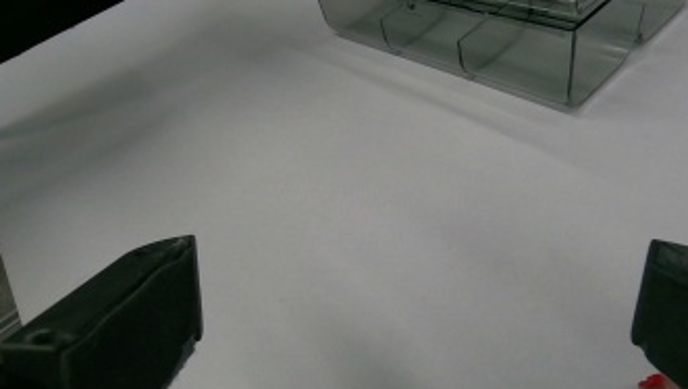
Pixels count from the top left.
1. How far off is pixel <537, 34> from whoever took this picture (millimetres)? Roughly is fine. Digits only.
189
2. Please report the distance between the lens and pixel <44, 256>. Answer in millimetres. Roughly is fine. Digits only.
254
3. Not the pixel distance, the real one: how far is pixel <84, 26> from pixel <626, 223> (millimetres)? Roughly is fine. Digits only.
570
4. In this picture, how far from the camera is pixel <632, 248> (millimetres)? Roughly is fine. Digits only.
152
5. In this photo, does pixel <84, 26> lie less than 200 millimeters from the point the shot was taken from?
no
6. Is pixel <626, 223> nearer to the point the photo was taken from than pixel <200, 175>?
yes
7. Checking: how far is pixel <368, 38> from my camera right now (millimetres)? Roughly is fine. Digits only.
298
